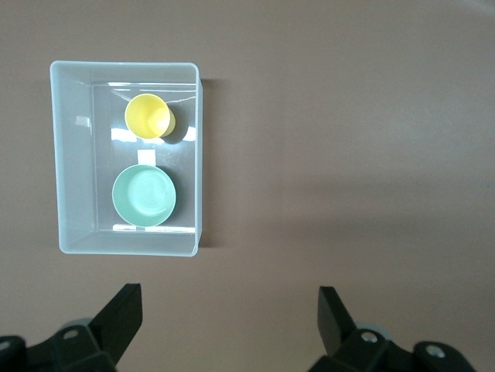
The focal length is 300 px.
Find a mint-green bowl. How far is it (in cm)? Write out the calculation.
Position in the image: (143, 191)
Endpoints: (112, 195), (175, 195)
Apparent span = 175 − 112 = 63 px
Real span ≈ 11.8 cm
Depth = focal length × real span ÷ apparent span = 300 × 11.8 ÷ 63 = 56.2 cm
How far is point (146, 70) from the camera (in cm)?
50.4
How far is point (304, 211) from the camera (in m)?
0.606
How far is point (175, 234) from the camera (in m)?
0.609
